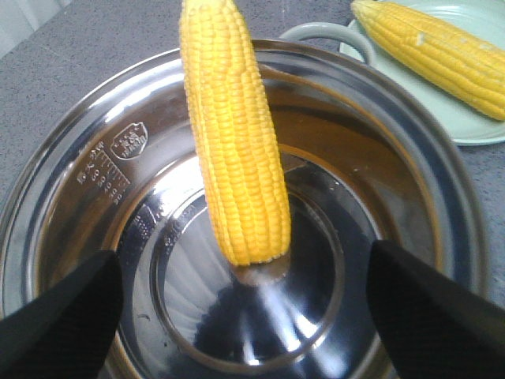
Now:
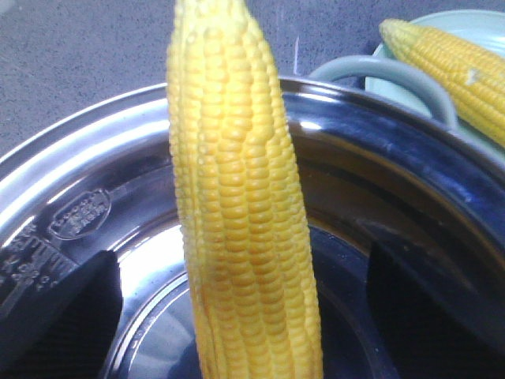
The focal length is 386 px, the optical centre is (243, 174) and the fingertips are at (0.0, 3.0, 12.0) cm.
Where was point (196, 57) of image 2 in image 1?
[195, 23]
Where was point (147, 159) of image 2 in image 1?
[170, 101]
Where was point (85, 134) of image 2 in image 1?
[130, 84]
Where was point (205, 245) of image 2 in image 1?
[208, 142]
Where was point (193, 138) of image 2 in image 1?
[197, 74]
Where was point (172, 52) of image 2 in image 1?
[181, 22]
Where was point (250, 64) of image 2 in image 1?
[228, 25]
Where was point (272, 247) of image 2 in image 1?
[248, 140]
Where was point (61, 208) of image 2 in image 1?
[117, 133]
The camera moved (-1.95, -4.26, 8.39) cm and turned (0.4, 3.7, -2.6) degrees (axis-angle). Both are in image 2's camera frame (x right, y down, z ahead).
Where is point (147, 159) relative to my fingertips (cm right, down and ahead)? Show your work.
Match in image 1: (170, 101)
Lens distortion: small
With the camera's turn undone = (170, 101) rotated by (-0.4, -3.7, 2.6) degrees = (147, 99)
Parallax in y = 99 - 159 = -60 px
Pixels from centre = 99 - 174 = -75 px
Depth = (focal length · move down - pixels from centre · move ahead) / parallax = (386 · (-4.26) - (-75) · 8.39) / (-60) = (-1644.36 - (-629.25)) / (-60) = -1015.11 / (-60) = 16.9 cm
Right of the camera = (x - centre x) · depth / focal length = (147 - 243) · 16.9 / 386 = -4.2 cm
Down from the camera = (y - centre y) · depth / focal length = (159 - 174) · 16.9 / 386 = -0.7 cm
From the fingertips = (right, down, depth) - fingertips = (-4.2, -0.7, 16.9) - (0.0, 3.0, 12.0) = (-4.2, -3.7, 4.9) cm
Between the fingers? no
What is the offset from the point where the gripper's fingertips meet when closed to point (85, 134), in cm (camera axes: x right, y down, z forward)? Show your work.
Match in image 1: (130, 84)
Lens distortion: small
With the camera's turn undone = (130, 84) rotated by (-0.4, -3.7, 2.6) degrees = (107, 79)
Parallax in y = 79 - 134 = -55 px
Pixels from centre = 79 - 174 = -95 px
Depth = (focal length · move down - pixels from centre · move ahead) / parallax = (386 · (-4.26) - (-95) · 8.39) / (-55) = (-1644.36 - (-797.05)) / (-55) = -847.31 / (-55) = 15.4 cm
Right of the camera = (x - centre x) · depth / focal length = (85 - 243) · 15.4 / 386 = -6.3 cm
Down from the camera = (y - centre y) · depth / focal length = (134 - 174) · 15.4 / 386 = -1.6 cm
From the fingertips = (right, down, depth) - fingertips = (-6.3, -1.6, 15.4) - (0.0, 3.0, 12.0) = (-6.3, -4.6, 3.4) cm
Between the fingers? no
